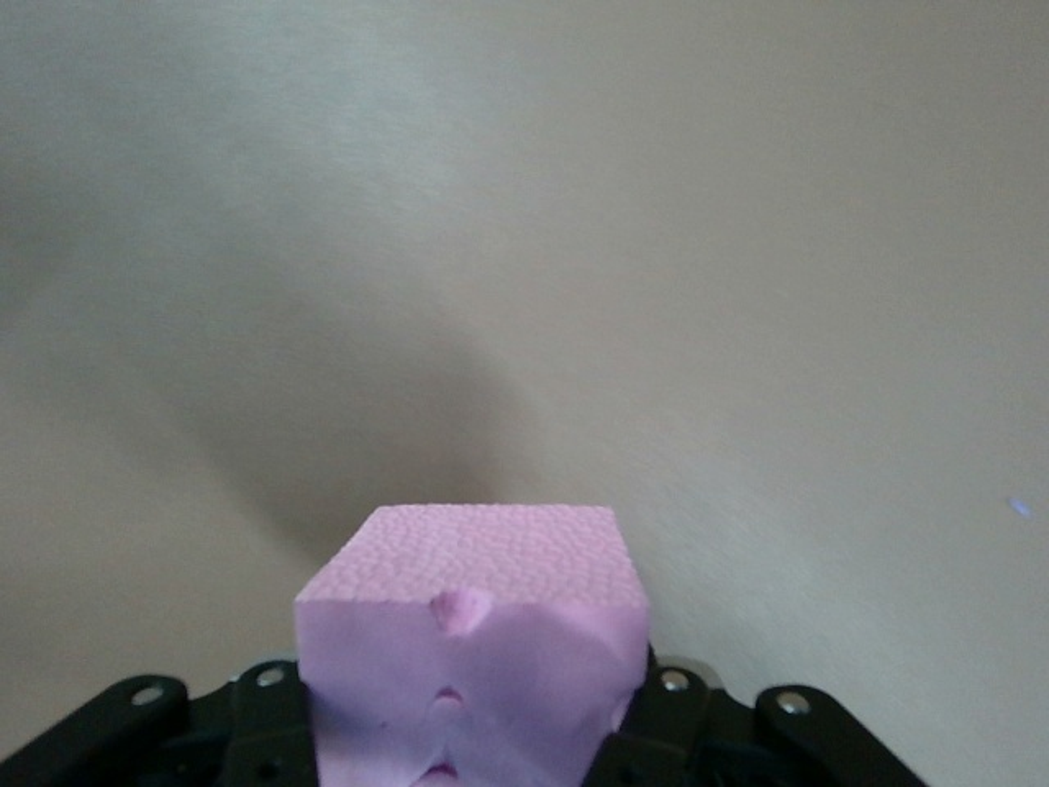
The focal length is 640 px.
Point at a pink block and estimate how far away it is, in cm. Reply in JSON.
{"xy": [471, 635], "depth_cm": 10.4}
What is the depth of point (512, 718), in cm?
10.6
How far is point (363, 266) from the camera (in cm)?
21.5
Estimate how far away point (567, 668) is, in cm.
10.5
